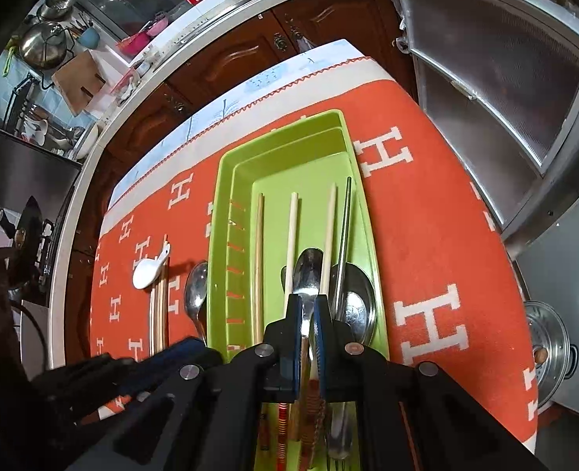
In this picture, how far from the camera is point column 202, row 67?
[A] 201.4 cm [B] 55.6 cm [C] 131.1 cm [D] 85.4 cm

[B]

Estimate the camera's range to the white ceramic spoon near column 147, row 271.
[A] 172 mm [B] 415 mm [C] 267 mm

[C]

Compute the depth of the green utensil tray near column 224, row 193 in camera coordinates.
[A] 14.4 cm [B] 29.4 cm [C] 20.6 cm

[C]

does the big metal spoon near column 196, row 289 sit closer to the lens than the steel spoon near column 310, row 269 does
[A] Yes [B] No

[B]

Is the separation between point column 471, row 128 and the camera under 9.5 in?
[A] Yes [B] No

[B]

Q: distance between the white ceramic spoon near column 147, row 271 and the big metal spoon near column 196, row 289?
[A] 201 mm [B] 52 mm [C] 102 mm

[C]

